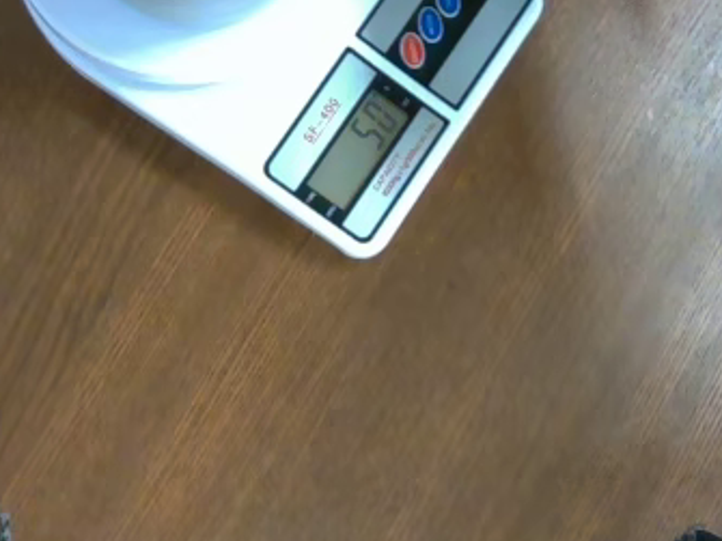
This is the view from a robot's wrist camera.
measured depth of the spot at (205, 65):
29 cm
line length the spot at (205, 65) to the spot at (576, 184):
18 cm
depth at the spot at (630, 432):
32 cm
